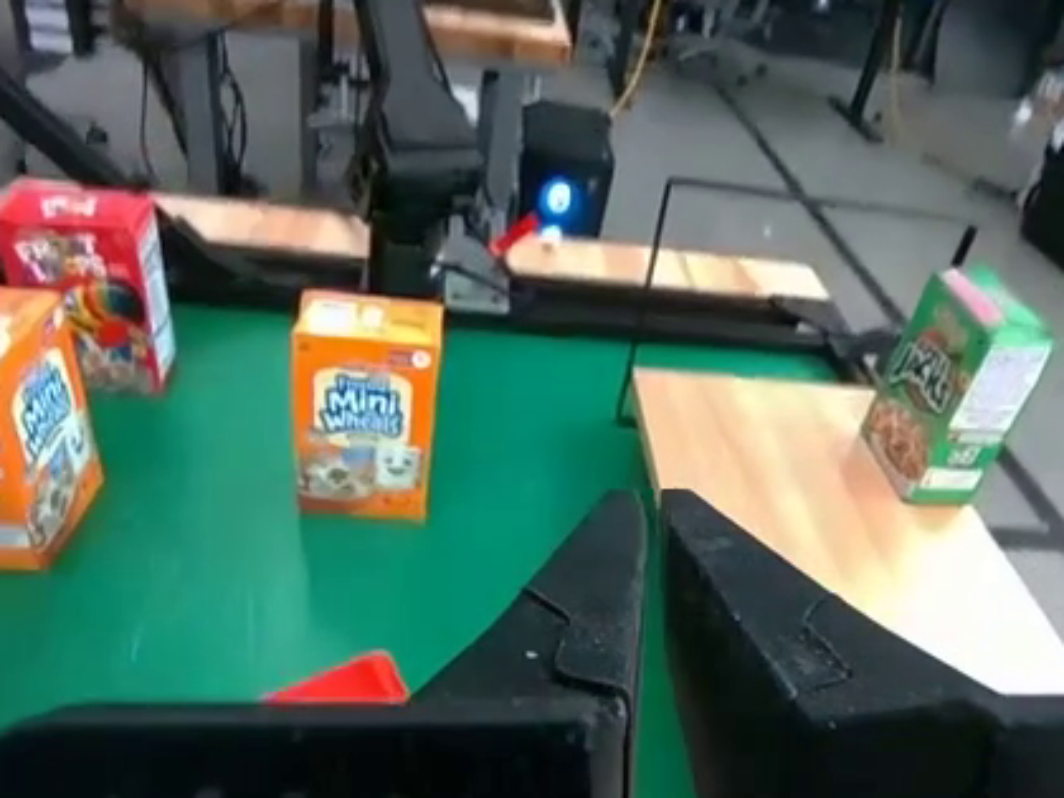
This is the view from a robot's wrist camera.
Who's closer to the camera, the wooden board @ (753,444) or the green cereal box @ (966,363)?
Answer: the green cereal box
Tell me how far it is between the wooden board @ (753,444) and the red box @ (77,234). No need to be exact. Spell it out.
Answer: forty-one centimetres
What is the length of the green cereal box @ (966,363) at its widest or tallest, whichever is longer? No need to be exact. Spell it out.
Answer: thirteen centimetres
Could you tell me the width of the green cereal box @ (966,363)? No need to be exact. Spell it out.
Answer: eight centimetres
How far into the scene is the red box @ (77,234), counting from the camera? No need to be exact. Spell it out.
Answer: forty-six centimetres
